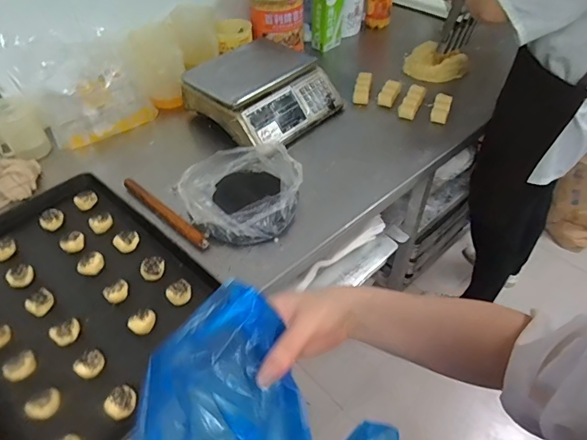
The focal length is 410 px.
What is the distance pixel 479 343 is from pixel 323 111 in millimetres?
852

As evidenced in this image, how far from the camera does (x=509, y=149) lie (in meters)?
1.373

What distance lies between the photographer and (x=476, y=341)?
0.418 meters

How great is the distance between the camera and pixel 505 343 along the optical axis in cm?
41.3

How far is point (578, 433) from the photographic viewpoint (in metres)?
0.286

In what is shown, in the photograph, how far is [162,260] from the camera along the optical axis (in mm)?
796

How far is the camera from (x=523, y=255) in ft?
6.010

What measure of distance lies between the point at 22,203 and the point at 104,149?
0.276m

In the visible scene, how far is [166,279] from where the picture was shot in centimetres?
80.3

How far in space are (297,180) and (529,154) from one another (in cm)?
92.7

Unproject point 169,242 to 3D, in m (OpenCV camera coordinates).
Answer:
(-0.253, 0.047, 0.837)

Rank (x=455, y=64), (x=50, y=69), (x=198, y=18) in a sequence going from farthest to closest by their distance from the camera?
(x=455, y=64), (x=198, y=18), (x=50, y=69)

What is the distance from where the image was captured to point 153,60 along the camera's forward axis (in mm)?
1141

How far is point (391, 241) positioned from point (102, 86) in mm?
943

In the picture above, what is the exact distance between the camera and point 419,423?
1.376m

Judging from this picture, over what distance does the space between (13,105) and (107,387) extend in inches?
28.96

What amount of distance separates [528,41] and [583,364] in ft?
3.054

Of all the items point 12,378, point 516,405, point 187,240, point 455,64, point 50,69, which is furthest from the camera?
point 455,64

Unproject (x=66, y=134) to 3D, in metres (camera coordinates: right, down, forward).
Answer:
(-0.596, -0.222, 1.075)

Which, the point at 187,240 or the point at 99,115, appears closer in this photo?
the point at 187,240

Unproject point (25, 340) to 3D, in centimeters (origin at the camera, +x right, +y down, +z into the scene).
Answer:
(-46.4, 20.9, 70.3)

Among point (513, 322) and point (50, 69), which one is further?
point (50, 69)

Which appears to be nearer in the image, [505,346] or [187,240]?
[505,346]
